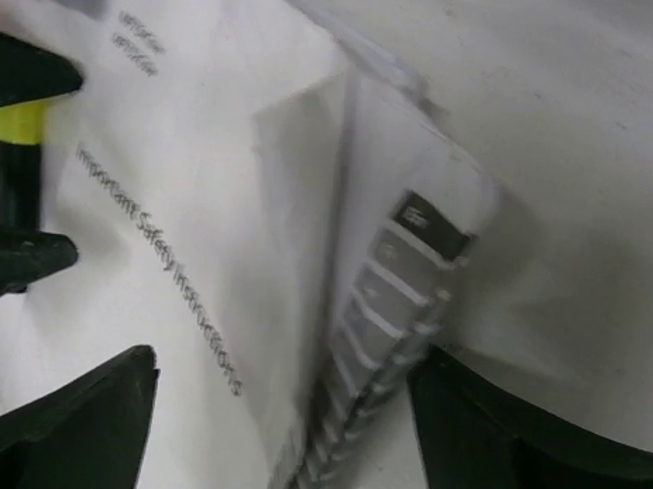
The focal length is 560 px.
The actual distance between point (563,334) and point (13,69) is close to 8.7 in.
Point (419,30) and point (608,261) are 2.8 in apart.
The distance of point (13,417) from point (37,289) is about 7.7 in.
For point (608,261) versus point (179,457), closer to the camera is point (608,261).
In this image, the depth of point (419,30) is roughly 5.6 in.
